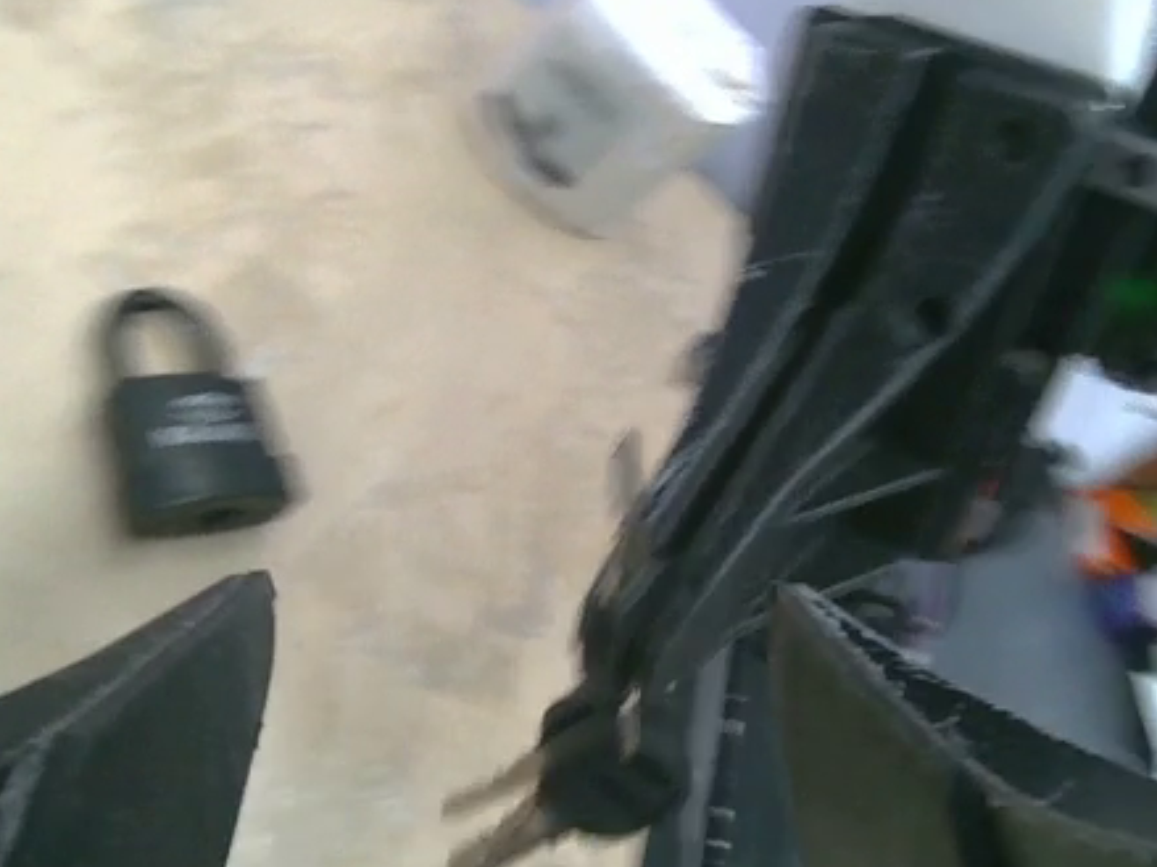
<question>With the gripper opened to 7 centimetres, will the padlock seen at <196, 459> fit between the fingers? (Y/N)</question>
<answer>Y</answer>
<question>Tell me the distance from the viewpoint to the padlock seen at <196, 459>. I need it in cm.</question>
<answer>32.2 centimetres</answer>
